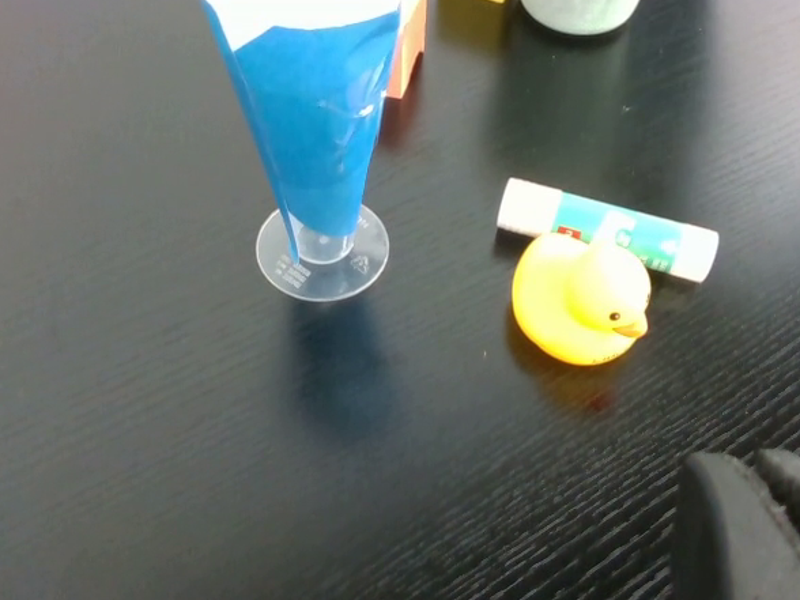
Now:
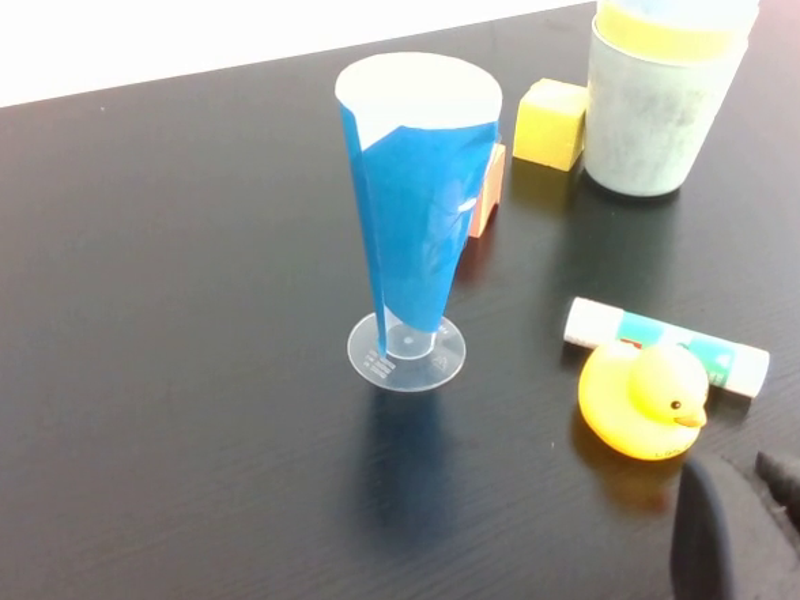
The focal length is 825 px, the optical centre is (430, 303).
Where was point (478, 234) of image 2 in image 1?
[400, 95]
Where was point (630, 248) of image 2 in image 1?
[572, 101]
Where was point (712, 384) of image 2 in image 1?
[656, 272]
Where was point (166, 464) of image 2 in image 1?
[60, 410]
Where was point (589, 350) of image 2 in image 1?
[525, 239]
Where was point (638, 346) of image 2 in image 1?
[577, 235]
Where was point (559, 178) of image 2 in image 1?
[492, 12]
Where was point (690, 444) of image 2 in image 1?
[629, 347]
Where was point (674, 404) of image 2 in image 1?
[613, 316]
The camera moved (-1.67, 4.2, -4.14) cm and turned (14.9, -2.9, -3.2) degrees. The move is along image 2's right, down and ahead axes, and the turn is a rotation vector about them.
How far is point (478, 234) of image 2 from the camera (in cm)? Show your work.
In image 1: (400, 95)
Lens distortion: small
Without the rotation = (400, 95) rotated by (-14.9, 2.9, 3.2) degrees = (448, 314)
Disparity in y = 314 − 234 = 80 px
Pixels from centre = 314 − 303 = 11 px
Depth = (focal length × move down − pixels from centre × move ahead) / disparity = (825 × 4.2 − 11 × (-4.14)) / 80 = (3465 − (-45.54)) / 80 = 3510.54 / 80 = 43.9 cm
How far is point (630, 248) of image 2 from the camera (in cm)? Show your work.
In image 1: (572, 101)
Lens distortion: small
Without the rotation = (572, 101) rotated by (-14.9, 2.9, 3.2) degrees = (616, 328)
Disparity in y = 328 − 248 = 80 px
Pixels from centre = 328 − 303 = 25 px
Depth = (focal length × move down − pixels from centre × move ahead) / disparity = (825 × 4.2 − 25 × (-4.14)) / 80 = (3465 − (-103.5)) / 80 = 3568.5 / 80 = 44.6 cm
